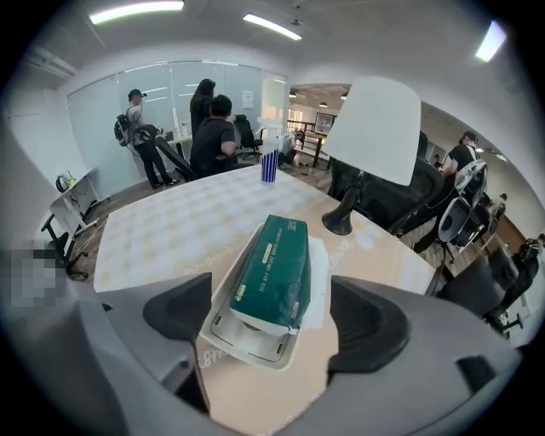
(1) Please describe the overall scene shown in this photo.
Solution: The photo shows a wide-angle view of an indoor office-like room, with a table in the foreground holding a green pack in a pale tray, a lamp and a striped object. Several people and dark chairs are visible in the background. The gripper's two dark-padded fingers extend into view from the bottom of the image.
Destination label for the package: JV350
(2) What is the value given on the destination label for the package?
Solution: The destination label gives the value JV350.
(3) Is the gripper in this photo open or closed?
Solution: The gripper is open, with a clear gap between its two fingers.
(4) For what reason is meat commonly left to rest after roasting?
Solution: Meat is commonly rested after roasting so that it retains more of its juices when it is carved.
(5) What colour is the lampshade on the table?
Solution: White or off-white.
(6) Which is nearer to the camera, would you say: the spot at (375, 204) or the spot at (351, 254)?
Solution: the spot at (351, 254)
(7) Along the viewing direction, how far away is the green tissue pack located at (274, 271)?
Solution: 15.0 cm
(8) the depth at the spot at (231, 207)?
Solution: 39.8 cm
